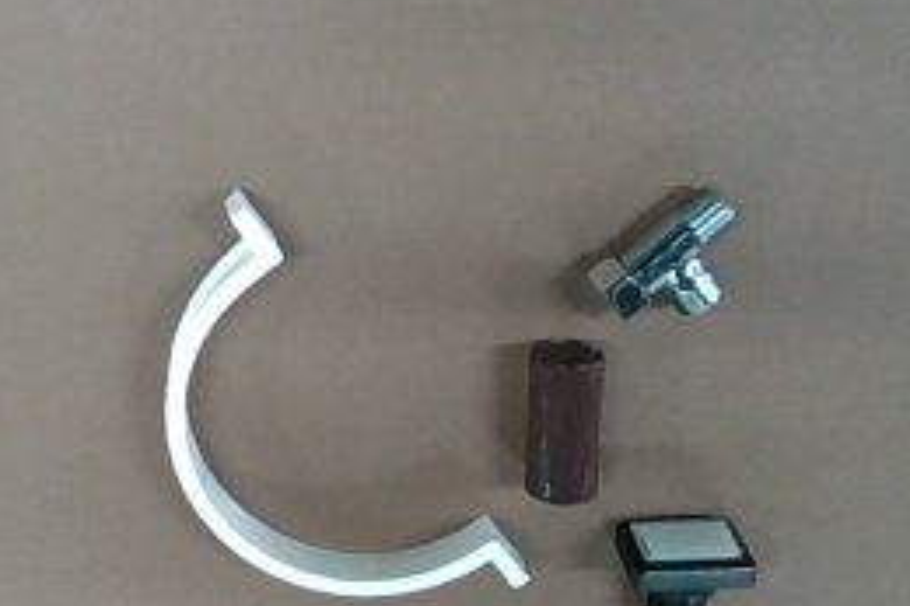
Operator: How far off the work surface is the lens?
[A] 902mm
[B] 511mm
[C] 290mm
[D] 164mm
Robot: B
